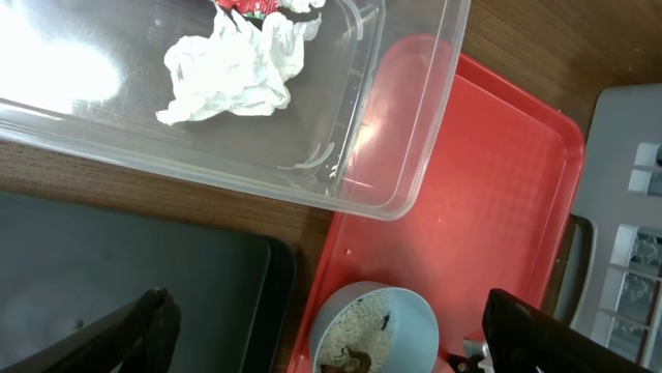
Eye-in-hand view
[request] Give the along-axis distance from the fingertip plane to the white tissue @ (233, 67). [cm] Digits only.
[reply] 15.5
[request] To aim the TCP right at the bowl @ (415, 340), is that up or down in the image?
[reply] down
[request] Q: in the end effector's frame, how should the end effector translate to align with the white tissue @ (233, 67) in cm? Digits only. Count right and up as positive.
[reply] (-6.3, 4.7)
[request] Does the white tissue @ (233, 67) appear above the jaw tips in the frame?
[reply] yes
